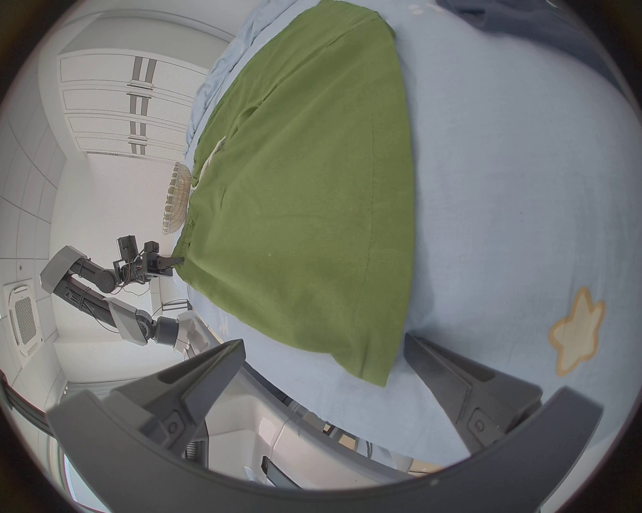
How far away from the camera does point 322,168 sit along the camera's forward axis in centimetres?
11.0

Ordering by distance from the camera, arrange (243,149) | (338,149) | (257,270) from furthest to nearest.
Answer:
(243,149) → (257,270) → (338,149)

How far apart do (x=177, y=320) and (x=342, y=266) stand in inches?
22.19

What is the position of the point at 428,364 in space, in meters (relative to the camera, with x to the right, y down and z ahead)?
(0.047, 0.046, 0.060)

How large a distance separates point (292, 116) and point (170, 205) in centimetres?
51.0

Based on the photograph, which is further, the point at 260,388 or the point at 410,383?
the point at 260,388

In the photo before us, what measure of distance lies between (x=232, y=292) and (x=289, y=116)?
19.2cm

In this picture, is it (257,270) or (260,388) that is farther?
(260,388)

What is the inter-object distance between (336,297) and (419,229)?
0.056 m

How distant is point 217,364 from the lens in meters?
0.061

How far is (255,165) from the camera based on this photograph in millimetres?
153

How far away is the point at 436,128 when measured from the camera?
2.45 inches

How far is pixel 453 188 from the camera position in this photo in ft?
0.199

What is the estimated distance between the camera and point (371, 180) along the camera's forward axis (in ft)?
0.285

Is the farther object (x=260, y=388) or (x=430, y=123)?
(x=260, y=388)

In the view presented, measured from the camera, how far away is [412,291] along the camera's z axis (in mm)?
73

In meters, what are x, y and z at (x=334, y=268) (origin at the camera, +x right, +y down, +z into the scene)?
(0.009, 0.006, 0.102)

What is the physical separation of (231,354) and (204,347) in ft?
1.070

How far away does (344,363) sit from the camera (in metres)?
0.092

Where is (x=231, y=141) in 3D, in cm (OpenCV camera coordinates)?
(-10.9, -14.4, 17.5)

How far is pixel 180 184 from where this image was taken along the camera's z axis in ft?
1.395

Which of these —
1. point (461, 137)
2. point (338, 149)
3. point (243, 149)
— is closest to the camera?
point (461, 137)

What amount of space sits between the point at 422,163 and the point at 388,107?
4.5cm
